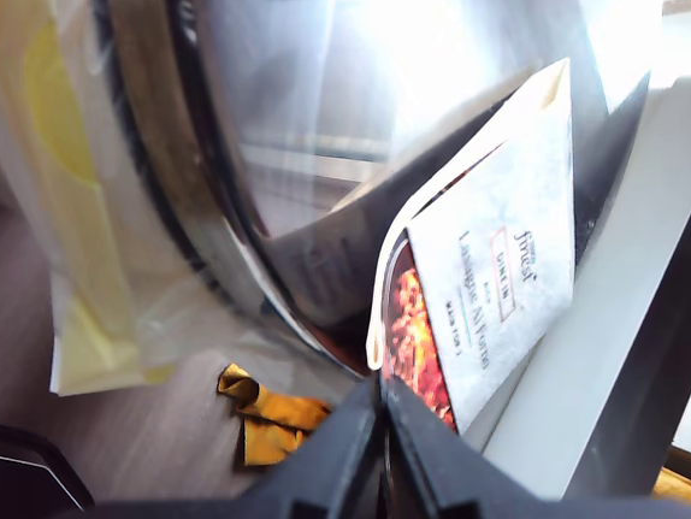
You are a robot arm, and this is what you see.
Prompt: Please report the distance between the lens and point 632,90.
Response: 28.4 cm.

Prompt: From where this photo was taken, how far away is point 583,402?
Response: It's roughly 30.0 cm from the lens.

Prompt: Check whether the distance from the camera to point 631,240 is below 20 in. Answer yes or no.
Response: yes

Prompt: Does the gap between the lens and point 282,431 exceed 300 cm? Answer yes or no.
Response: no

